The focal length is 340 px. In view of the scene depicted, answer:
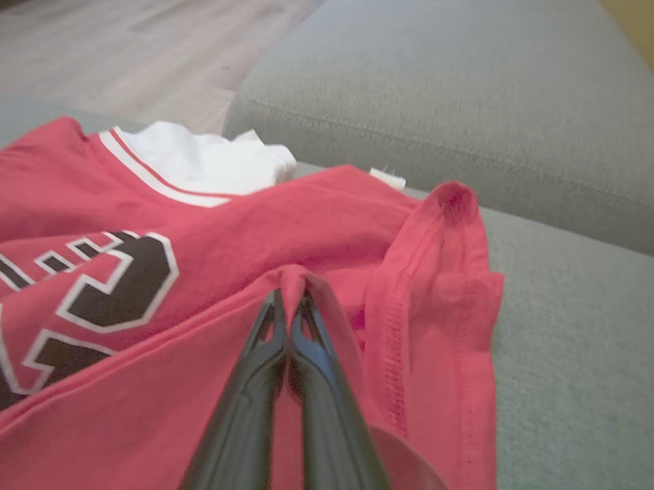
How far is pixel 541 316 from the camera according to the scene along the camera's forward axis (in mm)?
185

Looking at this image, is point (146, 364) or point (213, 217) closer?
point (146, 364)

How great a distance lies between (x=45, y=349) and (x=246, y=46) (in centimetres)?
145.6

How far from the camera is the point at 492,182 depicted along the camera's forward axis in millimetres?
367

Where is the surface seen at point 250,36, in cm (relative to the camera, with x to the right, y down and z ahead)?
(-31.0, -83.9, 137.9)

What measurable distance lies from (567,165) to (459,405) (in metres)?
0.325

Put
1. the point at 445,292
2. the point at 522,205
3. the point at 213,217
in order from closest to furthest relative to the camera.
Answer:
the point at 213,217, the point at 445,292, the point at 522,205

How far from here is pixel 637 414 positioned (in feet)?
0.510

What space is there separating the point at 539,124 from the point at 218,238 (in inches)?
14.60

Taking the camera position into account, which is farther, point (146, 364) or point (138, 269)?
point (138, 269)

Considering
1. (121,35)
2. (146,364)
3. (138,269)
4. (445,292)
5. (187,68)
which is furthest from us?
(121,35)

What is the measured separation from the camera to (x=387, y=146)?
376 millimetres

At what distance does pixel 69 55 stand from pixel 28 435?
5.142 ft

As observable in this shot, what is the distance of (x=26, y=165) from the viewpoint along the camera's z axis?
6.81 inches

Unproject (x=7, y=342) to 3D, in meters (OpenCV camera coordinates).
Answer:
(-0.109, 0.033, 0.098)

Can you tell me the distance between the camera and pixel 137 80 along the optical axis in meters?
1.070

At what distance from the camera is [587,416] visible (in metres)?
0.150

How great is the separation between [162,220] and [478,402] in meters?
0.174

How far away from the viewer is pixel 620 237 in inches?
14.56

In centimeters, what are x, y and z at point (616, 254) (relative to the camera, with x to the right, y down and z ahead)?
(18.8, 0.7, 23.8)

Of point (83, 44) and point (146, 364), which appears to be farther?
point (83, 44)

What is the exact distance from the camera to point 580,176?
36.5 centimetres

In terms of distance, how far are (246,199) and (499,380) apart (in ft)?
0.459
